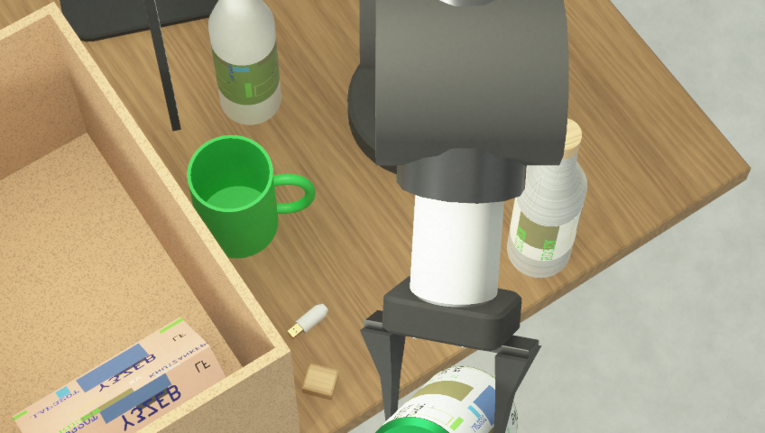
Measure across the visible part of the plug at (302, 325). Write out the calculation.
Physical span ≈ 4.2 cm
Edges: (289, 336), (325, 307)
Span in the image = sqrt((325 - 289)^2 + (336 - 307)^2) = 46 px
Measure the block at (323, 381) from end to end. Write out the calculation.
Physical span ≈ 2.8 cm
Edges: (305, 377), (336, 385)
Span in the image = sqrt((336 - 305)^2 + (385 - 377)^2) = 32 px
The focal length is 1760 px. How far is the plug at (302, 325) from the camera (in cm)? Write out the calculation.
Depth = focal length * physical span / span in the image = 1760 * 4.2 / 46 = 160.7 cm
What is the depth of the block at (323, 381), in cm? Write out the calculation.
Depth = focal length * physical span / span in the image = 1760 * 2.8 / 32 = 154.0 cm
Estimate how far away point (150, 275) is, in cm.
163.3
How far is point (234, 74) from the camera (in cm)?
161.7
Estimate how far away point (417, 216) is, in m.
1.145
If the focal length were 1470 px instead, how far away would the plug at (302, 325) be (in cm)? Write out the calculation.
Depth = focal length * physical span / span in the image = 1470 * 4.2 / 46 = 134.2 cm
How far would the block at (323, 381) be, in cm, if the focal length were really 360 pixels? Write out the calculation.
Depth = focal length * physical span / span in the image = 360 * 2.8 / 32 = 31.5 cm
